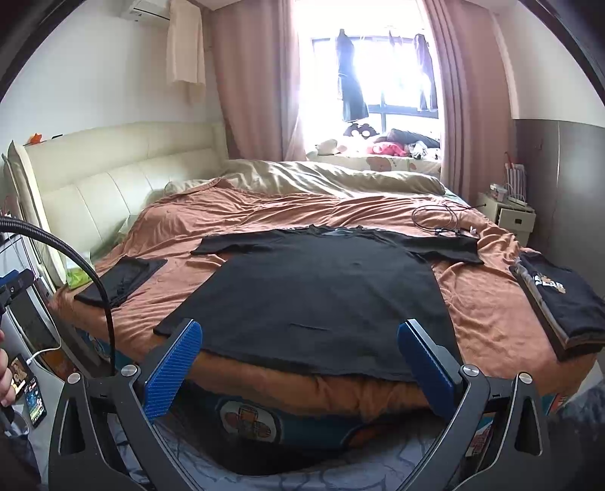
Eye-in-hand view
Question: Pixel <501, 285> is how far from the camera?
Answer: 0.41 m

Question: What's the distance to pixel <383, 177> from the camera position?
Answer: 1.30 m

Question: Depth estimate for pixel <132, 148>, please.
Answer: 0.97 m

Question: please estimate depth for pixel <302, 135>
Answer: 1.58 m

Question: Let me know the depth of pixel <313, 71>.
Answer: 1.56 m

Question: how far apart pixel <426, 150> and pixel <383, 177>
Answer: 0.77 m

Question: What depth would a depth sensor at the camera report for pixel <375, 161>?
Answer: 1.67 m

